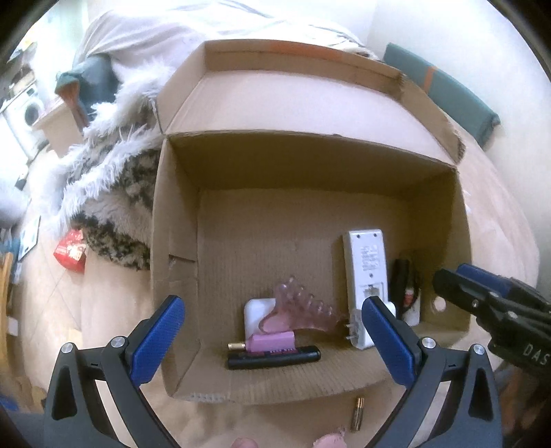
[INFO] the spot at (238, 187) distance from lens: 9 in
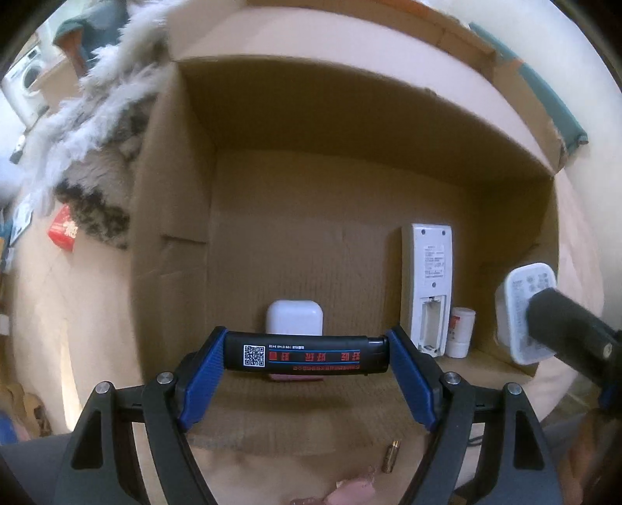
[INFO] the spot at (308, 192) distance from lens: 7 in
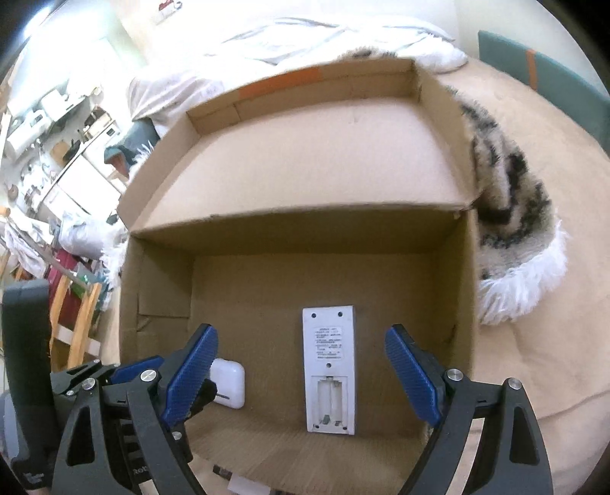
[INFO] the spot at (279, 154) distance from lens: 7 in
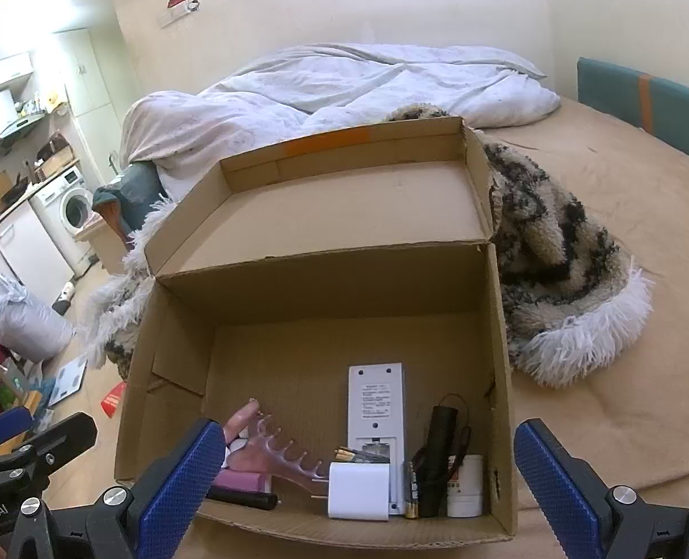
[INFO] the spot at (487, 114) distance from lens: 36 in
